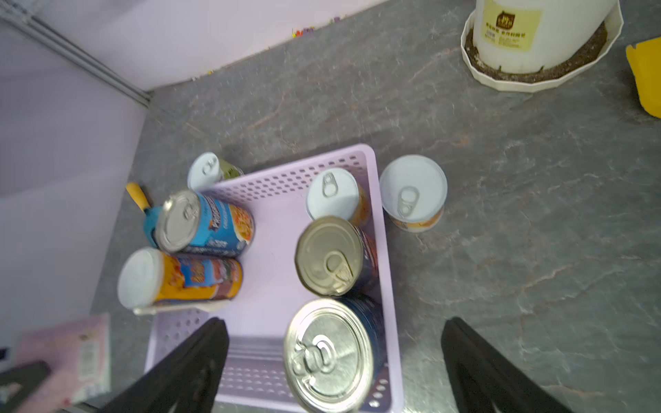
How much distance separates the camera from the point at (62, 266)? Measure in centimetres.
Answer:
Approx. 53.3 cm
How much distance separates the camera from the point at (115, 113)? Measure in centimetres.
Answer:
Approx. 63.3 cm
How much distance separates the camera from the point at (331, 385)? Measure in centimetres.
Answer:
Approx. 19.3 cm
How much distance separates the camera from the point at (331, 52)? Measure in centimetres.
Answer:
Approx. 45.4 cm
